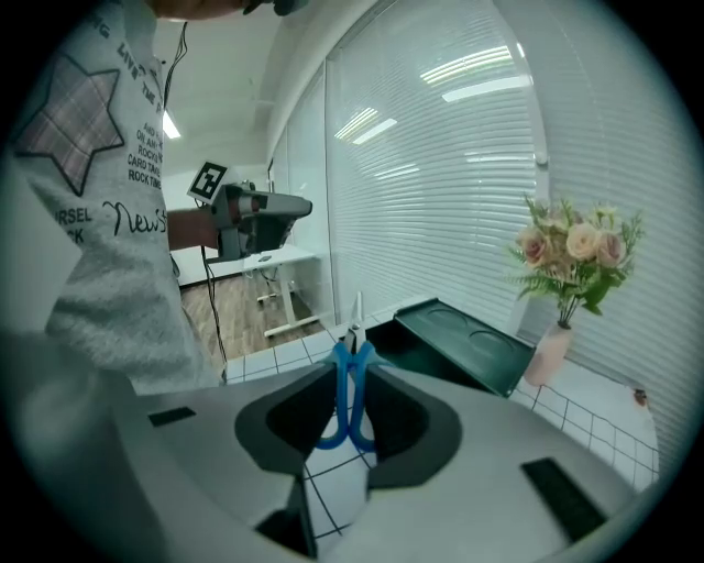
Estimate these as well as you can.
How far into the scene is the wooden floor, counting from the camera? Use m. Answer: 2.17
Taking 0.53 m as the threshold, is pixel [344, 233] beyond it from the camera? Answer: yes
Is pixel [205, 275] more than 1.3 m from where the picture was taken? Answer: yes
